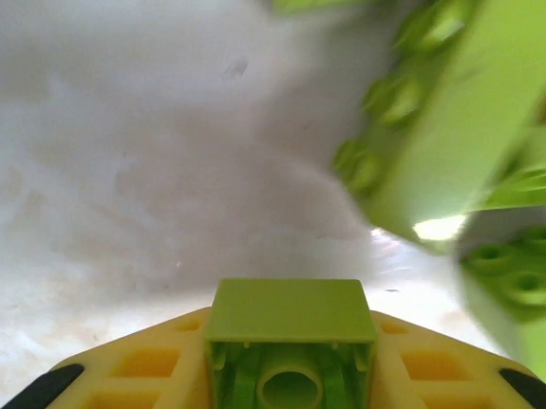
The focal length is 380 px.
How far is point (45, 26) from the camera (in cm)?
8.8
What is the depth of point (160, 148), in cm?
9.8
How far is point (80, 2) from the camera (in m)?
0.087
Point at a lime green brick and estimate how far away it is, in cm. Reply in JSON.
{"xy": [482, 51], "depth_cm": 6.4}
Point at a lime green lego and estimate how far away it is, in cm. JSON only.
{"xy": [282, 336], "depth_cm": 7.0}
